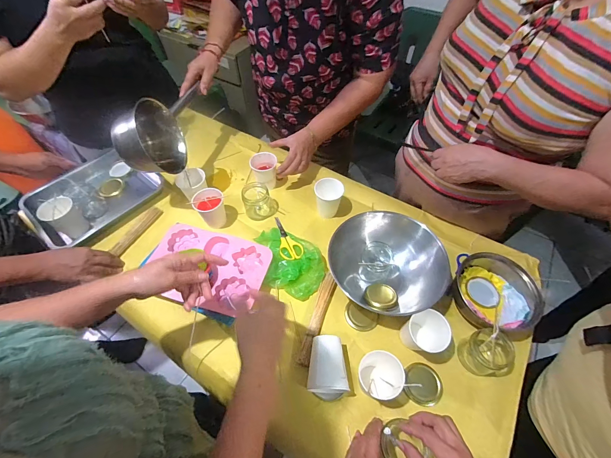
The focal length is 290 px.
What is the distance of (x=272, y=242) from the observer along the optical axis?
695 millimetres

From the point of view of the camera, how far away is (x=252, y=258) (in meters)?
0.65

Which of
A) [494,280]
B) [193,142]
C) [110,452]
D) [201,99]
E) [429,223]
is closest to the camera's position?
[110,452]

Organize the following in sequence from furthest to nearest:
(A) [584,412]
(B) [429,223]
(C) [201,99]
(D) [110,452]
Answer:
(C) [201,99], (B) [429,223], (A) [584,412], (D) [110,452]

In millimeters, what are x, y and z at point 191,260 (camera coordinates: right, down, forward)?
(-177, 49, 448)

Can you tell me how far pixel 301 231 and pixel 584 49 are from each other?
0.57m

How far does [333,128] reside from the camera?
76.7cm

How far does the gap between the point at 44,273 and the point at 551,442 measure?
940 millimetres

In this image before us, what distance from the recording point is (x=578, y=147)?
47.7 centimetres

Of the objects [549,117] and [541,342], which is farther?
[541,342]

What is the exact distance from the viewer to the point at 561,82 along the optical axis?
421 millimetres

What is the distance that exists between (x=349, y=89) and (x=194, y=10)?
1.12 metres

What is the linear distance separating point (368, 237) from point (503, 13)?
46.3 cm

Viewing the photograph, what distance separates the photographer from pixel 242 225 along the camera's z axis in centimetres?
73.6

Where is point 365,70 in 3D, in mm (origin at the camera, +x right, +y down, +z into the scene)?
(143, -379, 690)

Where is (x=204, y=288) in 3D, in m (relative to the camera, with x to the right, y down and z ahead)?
(-0.162, 0.096, 0.464)

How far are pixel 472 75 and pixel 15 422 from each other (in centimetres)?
72.7

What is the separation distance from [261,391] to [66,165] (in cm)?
81.5

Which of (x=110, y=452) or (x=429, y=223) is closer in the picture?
(x=110, y=452)

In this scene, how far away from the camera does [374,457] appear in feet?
1.39

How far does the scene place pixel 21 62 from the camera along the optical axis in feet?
2.02

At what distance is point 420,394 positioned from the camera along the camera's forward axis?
0.52m

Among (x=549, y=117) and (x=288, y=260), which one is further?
(x=288, y=260)
